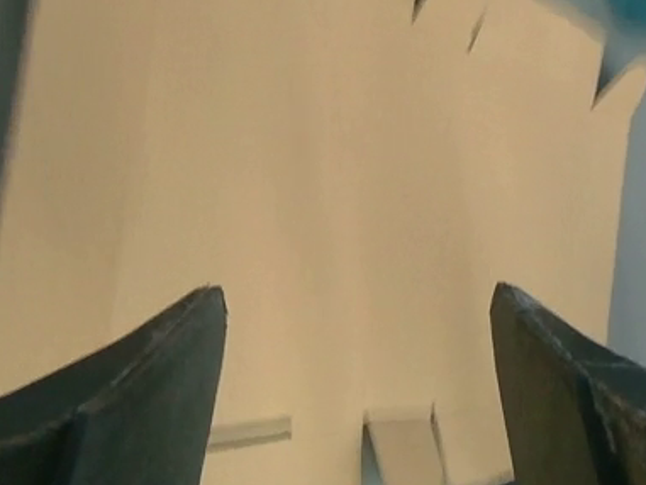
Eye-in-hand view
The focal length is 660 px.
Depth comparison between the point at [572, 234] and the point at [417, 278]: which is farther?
point at [572, 234]
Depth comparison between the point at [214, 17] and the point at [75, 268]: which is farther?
point at [214, 17]
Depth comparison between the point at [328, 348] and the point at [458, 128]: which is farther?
point at [458, 128]
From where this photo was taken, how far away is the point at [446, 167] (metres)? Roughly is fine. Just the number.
0.45
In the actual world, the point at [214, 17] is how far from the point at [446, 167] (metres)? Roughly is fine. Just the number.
0.20
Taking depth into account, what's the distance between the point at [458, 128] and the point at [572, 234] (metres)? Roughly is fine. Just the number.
0.18
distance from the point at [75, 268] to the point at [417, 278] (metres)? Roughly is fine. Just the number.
0.23
